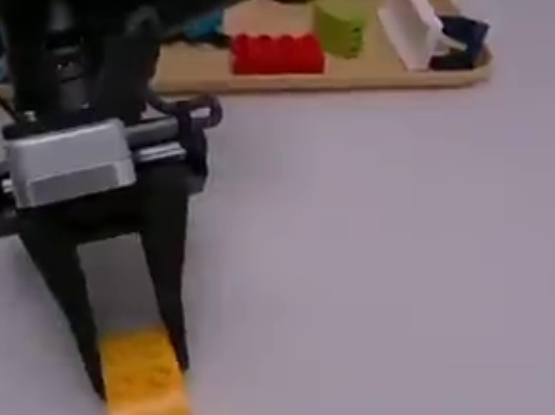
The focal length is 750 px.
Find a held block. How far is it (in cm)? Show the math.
Position in the image: (145, 398)
Opposite edges: (107, 401), (188, 388)
Apparent size = √((188 − 107)² + (401 − 388)²) = 82 px
Physical size ≈ 3.3 cm
Depth = focal length × physical size ÷ apparent size = 750 × 3.3 ÷ 82 = 30.2 cm
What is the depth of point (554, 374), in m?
0.342
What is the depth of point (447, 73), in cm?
53.1
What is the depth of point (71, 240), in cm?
31.2
